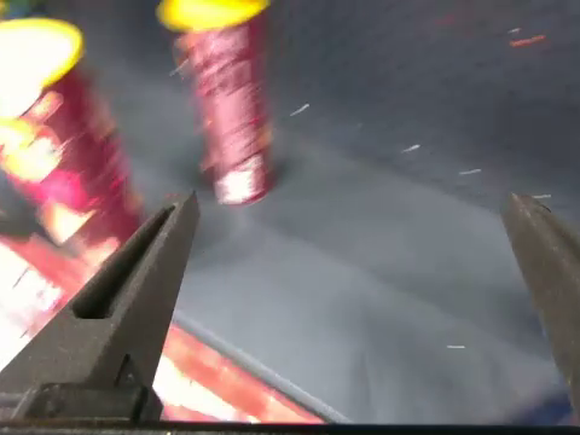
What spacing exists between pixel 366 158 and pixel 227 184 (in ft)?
0.612

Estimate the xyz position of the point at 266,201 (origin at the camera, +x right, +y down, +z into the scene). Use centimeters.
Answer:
(-2.5, -1.8, 44.6)

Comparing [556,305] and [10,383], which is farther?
[556,305]

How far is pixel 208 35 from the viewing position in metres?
0.296

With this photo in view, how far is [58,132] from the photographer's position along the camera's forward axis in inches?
9.16

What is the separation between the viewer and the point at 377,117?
0.453 m

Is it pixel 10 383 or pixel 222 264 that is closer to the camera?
pixel 10 383

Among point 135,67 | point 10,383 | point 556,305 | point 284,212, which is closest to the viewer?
point 10,383

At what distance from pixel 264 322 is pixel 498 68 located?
0.312m

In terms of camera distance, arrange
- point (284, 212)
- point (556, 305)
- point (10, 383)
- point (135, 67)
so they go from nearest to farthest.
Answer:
point (10, 383), point (556, 305), point (284, 212), point (135, 67)

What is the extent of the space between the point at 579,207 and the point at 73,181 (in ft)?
1.492

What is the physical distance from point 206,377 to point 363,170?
0.291 metres

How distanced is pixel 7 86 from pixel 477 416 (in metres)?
0.369

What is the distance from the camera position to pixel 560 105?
34.0cm

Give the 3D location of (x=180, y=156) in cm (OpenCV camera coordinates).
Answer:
(-13.4, -7.5, 50.1)

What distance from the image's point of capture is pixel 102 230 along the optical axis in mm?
300

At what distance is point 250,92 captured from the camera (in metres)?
0.339

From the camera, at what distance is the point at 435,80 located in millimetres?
388

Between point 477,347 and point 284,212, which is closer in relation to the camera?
point 477,347

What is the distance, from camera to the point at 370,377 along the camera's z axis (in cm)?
31.2

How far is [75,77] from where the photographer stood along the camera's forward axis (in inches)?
9.13

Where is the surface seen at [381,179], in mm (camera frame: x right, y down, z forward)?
(111, -46, 474)

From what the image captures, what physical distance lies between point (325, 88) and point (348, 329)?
27.9cm
